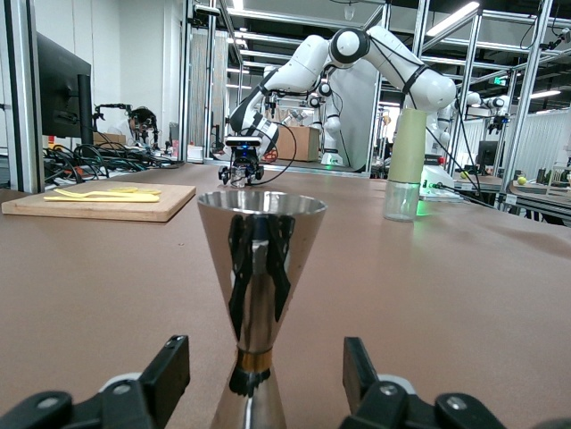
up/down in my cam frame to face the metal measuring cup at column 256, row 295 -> up
